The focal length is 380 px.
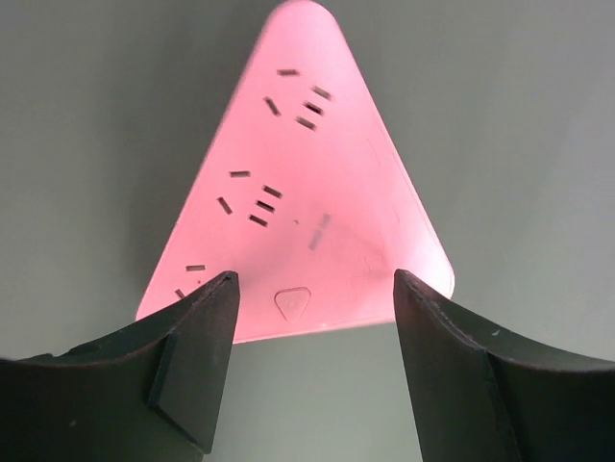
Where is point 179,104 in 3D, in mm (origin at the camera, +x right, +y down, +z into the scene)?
(-57, -54, 160)

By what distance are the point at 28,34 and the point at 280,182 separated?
0.111 metres

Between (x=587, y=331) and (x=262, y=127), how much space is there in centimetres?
26.2

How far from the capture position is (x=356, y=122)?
13.9cm

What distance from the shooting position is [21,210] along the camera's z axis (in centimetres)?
15.7

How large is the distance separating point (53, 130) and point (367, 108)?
0.127 metres

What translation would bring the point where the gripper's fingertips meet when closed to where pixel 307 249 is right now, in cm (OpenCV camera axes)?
(-0.3, -1.2, 0.1)

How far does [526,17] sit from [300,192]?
0.487ft

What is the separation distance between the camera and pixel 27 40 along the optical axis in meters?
0.142

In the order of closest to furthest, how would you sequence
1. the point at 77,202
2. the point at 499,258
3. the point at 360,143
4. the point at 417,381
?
the point at 417,381, the point at 360,143, the point at 77,202, the point at 499,258

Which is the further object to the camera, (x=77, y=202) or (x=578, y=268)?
(x=578, y=268)

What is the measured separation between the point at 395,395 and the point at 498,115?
0.564 ft

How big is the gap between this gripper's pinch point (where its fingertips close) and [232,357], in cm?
8.1

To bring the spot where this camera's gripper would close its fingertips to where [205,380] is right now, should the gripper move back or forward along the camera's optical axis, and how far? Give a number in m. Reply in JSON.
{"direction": "back", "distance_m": 0.043}

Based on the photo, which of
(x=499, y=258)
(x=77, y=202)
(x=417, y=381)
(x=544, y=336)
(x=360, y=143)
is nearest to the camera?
(x=417, y=381)

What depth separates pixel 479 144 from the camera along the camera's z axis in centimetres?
19.7

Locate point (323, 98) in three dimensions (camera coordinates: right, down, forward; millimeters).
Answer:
(4, -48, 135)

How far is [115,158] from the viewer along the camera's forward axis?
160mm

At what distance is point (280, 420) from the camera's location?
217 millimetres

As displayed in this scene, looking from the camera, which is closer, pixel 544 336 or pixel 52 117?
pixel 52 117

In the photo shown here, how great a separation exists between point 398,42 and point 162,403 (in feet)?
0.562

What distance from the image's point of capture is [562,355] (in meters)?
0.069

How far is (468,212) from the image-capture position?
0.207 metres

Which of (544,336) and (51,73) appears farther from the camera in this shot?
(544,336)

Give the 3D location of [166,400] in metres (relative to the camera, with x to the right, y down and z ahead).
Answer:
(-0.031, 0.036, 0.080)

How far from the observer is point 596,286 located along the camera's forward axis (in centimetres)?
24.5

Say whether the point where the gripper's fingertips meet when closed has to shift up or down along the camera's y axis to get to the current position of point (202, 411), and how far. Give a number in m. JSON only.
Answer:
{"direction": "down", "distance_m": 0.031}
